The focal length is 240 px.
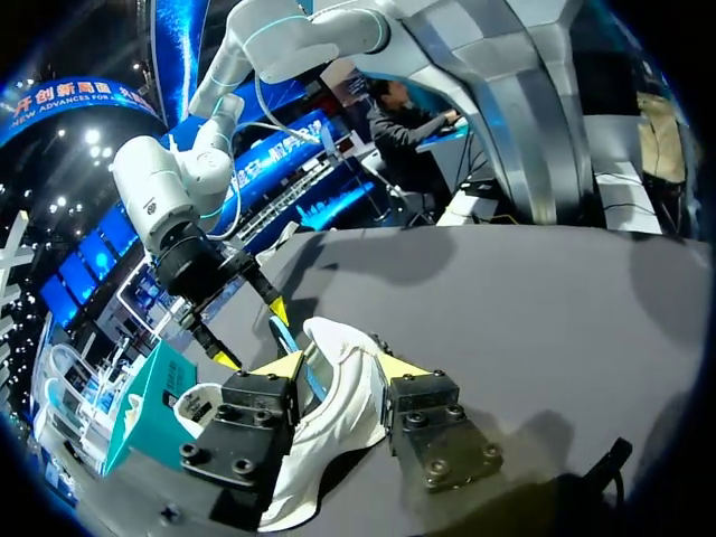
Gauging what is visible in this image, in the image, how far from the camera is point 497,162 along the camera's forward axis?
0.53 metres

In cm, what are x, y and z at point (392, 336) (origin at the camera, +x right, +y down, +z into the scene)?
(5.2, 8.7, 28.9)

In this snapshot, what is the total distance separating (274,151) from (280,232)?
86.0cm

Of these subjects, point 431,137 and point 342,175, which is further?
point 342,175

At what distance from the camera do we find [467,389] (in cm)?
18.0

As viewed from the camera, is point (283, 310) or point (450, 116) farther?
point (450, 116)

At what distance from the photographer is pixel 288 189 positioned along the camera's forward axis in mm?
2456

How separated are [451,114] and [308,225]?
1.81 meters

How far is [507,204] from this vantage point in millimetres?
632

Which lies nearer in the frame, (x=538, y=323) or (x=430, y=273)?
(x=538, y=323)

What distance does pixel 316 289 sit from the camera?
501 mm

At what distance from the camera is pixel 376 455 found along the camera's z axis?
17.5 centimetres

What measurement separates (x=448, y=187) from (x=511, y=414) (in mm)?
1246

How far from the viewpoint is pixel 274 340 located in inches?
17.36

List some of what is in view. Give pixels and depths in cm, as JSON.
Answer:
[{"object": "shoe", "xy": [336, 413], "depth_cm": 15.1}]

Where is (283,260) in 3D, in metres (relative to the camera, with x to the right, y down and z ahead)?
(-0.233, -0.027, 0.800)

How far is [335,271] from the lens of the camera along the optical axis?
0.51 m

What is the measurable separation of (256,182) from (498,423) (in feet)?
8.26
